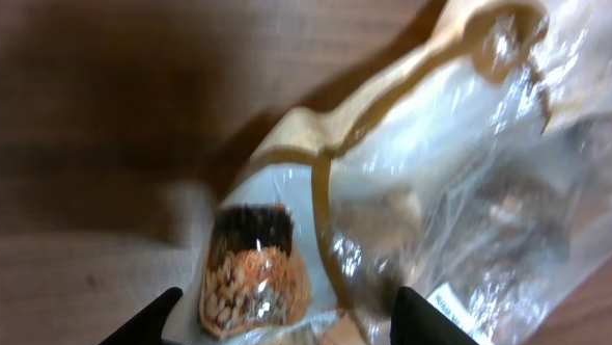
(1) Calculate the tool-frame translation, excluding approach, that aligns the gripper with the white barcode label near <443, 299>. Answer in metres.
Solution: right: 0.067 metres, down: 0.032 metres
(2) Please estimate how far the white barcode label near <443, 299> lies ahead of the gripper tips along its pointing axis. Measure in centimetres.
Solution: 3.5 centimetres
